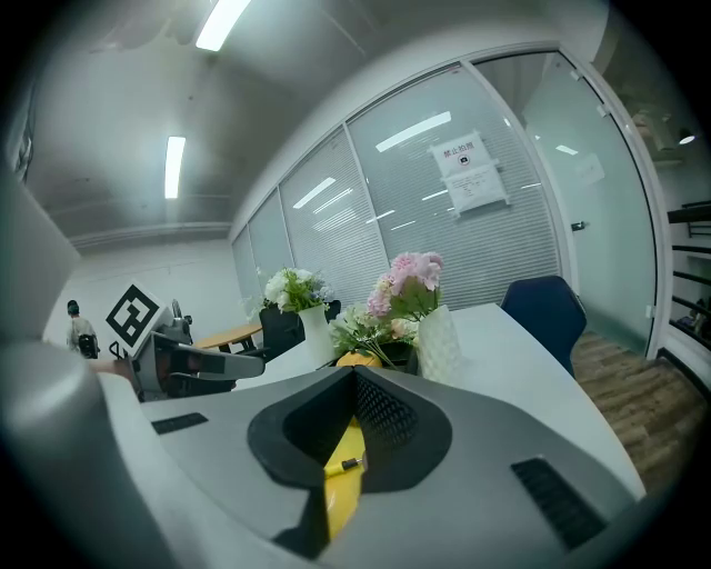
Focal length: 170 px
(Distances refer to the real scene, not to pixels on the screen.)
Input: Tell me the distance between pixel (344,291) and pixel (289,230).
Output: About 1.06 m.
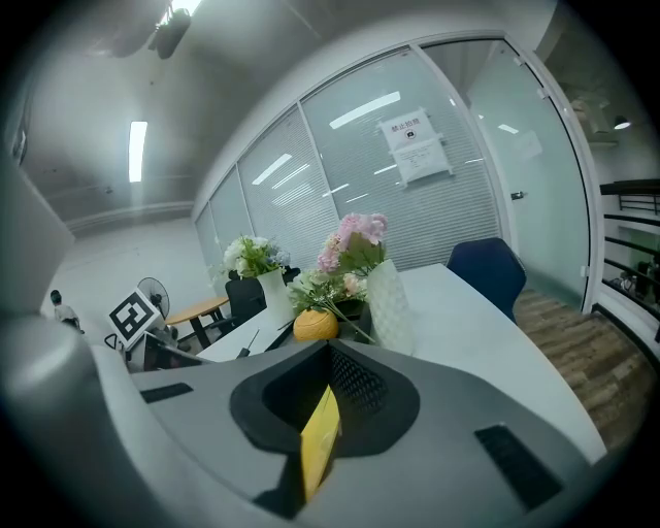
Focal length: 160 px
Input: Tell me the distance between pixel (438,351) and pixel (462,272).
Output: About 0.59 m.
